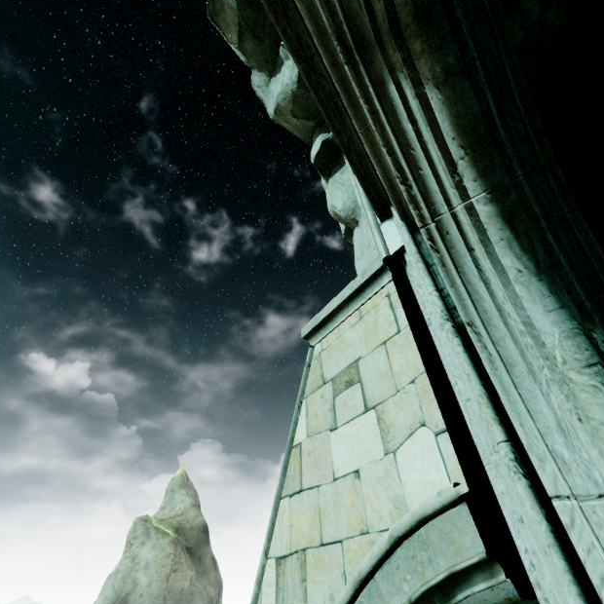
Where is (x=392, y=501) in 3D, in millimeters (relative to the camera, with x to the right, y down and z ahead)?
(581, 1280, 1986)

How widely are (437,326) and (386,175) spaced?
3.85 ft

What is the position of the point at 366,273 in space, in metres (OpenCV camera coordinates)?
(0.64, -0.28, 3.05)

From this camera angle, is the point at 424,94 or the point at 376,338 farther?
the point at 376,338

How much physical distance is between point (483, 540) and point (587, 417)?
1634mm

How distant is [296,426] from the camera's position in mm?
3190

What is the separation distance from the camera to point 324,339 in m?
3.38

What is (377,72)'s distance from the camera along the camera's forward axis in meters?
1.30

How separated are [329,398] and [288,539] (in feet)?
3.98

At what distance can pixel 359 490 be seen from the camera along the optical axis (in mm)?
2227

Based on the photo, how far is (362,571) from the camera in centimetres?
186

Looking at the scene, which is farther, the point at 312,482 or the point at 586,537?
the point at 312,482

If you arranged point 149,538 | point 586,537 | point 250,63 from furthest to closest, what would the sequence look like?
1. point 149,538
2. point 250,63
3. point 586,537

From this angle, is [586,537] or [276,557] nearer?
[586,537]

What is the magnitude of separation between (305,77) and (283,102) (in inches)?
219

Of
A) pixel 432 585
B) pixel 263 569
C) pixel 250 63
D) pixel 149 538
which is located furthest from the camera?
pixel 149 538

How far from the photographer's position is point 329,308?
3382mm

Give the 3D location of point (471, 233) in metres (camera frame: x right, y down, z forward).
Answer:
(0.71, -0.29, 1.30)

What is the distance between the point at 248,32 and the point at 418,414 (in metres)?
8.37

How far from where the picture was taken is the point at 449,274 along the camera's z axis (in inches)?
58.2

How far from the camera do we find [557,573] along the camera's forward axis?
109 centimetres

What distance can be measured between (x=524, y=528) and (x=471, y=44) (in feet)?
6.58

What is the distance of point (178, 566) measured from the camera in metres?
33.7
